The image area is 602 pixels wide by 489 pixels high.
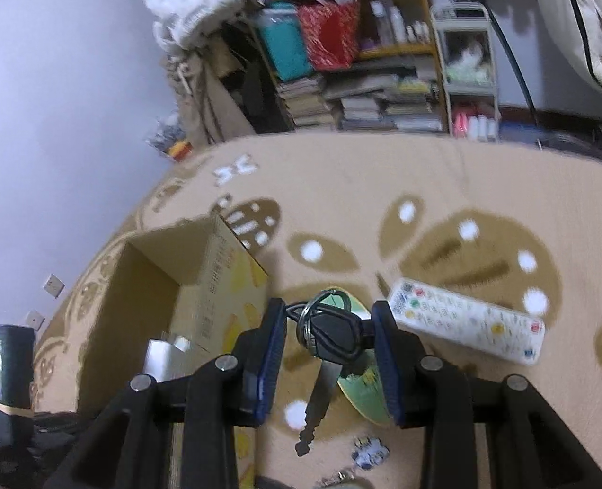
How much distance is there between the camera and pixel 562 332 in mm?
167

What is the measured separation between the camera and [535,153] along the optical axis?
30.7 cm

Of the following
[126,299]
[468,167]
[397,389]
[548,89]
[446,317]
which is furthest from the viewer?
[548,89]

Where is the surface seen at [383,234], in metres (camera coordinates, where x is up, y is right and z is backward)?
(0.011, 0.091, -0.316)

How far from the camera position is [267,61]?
102.3cm

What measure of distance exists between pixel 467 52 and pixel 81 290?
4.266 feet

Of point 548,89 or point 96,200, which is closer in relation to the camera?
point 548,89

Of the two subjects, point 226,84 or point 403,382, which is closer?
point 403,382

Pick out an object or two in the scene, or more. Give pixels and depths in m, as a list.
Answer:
- white remote control [466,321]: 0.208 m
- box [216,279]: 0.231 m

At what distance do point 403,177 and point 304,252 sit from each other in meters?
0.165

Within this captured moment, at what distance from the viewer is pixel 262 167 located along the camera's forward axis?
506 millimetres

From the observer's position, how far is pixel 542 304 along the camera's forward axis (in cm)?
19.2

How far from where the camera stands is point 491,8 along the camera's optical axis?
0.648m

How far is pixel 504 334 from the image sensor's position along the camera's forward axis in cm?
18.5

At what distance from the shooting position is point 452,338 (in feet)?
0.675

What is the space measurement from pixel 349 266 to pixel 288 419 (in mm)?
168

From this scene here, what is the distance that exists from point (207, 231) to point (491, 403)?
26.8 centimetres

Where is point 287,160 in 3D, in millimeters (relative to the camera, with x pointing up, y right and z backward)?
(147, -25, -497)
